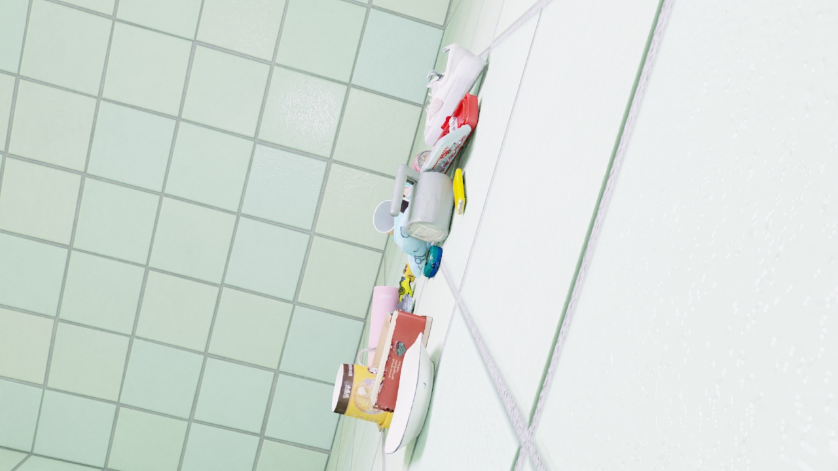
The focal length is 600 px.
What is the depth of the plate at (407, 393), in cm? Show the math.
Endpoints: (420, 333), (394, 453)
Actual size ≈ 17.9 cm
Size in pixels = sqrt((420 - 394)^2 + (453 - 333)^2) = 123 px
Depth = focal length * actual size / size in pixels = 600 * 17.9 / 123 = 87.3 cm
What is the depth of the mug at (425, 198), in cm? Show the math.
Endpoints: (432, 171), (418, 239)
Actual size ≈ 12.4 cm
Size in pixels = sqrt((432 - 418)^2 + (239 - 171)^2) = 69 px
Depth = focal length * actual size / size in pixels = 600 * 12.4 / 69 = 107.8 cm
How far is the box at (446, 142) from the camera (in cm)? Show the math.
Endpoints: (476, 96), (417, 171)
Actual size ≈ 18.0 cm
Size in pixels = sqrt((476 - 417)^2 + (171 - 96)^2) = 95 px
Depth = focal length * actual size / size in pixels = 600 * 18.0 / 95 = 113.7 cm
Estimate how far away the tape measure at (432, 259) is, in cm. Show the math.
Endpoints: (436, 245), (428, 278)
Actual size ≈ 6.1 cm
Size in pixels = sqrt((436 - 428)^2 + (278 - 245)^2) = 34 px
Depth = focal length * actual size / size in pixels = 600 * 6.1 / 34 = 107.6 cm
